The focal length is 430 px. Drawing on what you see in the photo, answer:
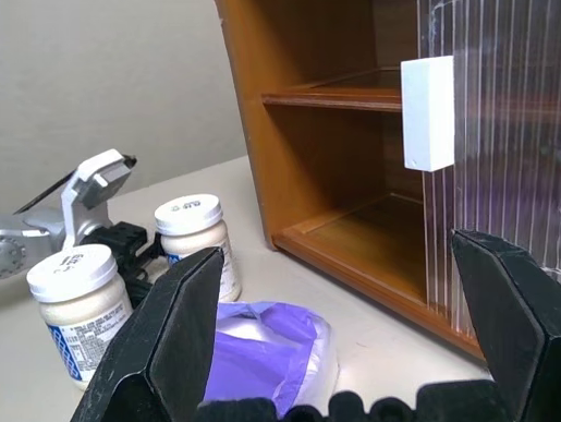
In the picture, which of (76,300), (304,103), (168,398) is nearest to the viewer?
(168,398)

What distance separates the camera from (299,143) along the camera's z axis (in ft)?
1.427

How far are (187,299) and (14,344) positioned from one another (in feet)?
1.118

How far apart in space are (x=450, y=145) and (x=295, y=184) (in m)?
0.230

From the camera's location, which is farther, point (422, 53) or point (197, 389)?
point (422, 53)

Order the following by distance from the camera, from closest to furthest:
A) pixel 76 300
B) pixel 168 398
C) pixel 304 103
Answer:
1. pixel 168 398
2. pixel 76 300
3. pixel 304 103

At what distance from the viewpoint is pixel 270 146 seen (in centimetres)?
41.8

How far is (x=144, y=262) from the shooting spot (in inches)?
15.77

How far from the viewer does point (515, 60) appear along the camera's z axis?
201 mm

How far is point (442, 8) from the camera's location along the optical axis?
21.3 cm

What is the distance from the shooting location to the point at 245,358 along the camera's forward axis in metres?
0.215

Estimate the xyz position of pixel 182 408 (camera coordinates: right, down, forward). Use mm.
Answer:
(-18, 36, 76)

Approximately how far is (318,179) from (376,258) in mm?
127

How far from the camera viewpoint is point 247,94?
392mm

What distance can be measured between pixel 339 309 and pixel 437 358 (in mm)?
85

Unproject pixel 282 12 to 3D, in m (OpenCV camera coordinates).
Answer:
(0.002, -0.180, 0.392)

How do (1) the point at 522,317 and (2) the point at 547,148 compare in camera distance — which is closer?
(1) the point at 522,317

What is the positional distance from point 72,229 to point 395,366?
285 millimetres

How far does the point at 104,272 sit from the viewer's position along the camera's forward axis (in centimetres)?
28.1

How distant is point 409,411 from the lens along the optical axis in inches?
2.34

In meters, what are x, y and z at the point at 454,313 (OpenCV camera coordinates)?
(0.108, 0.064, 0.263)

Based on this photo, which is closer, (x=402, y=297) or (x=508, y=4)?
(x=508, y=4)

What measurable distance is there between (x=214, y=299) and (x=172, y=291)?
0.019 metres
